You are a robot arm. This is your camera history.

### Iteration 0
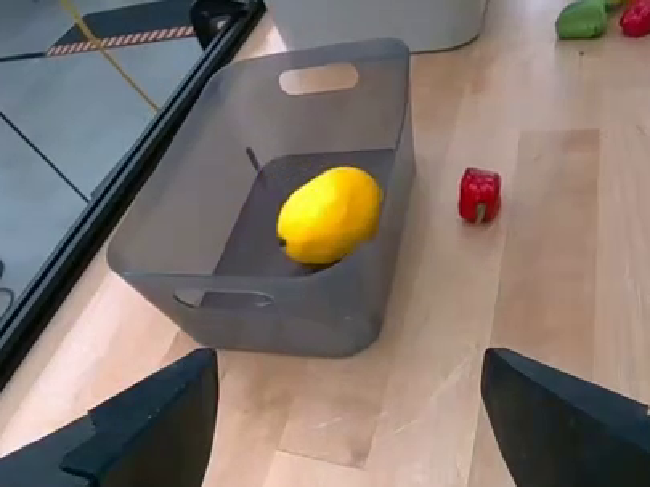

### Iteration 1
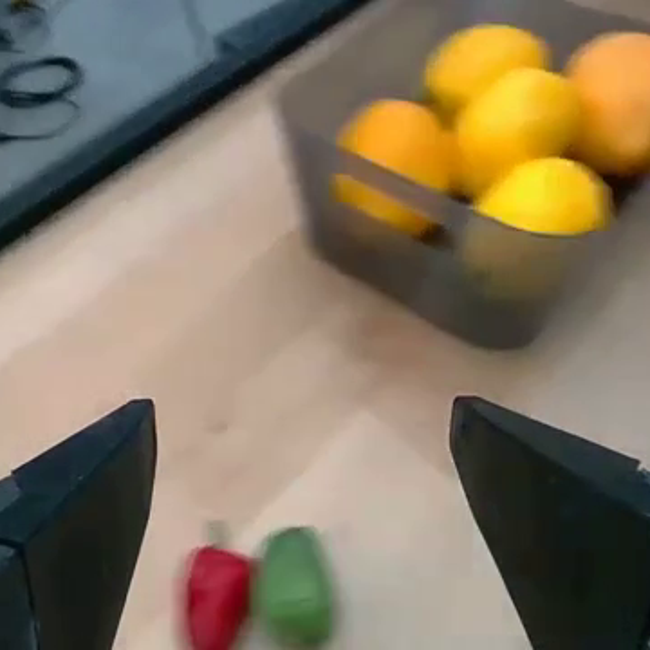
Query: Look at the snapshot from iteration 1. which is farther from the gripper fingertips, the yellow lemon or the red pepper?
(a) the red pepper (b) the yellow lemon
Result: (b)
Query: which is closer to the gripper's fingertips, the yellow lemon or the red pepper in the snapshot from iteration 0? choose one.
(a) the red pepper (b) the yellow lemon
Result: (b)
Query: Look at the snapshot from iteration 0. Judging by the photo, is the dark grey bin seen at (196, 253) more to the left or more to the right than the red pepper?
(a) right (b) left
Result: (b)
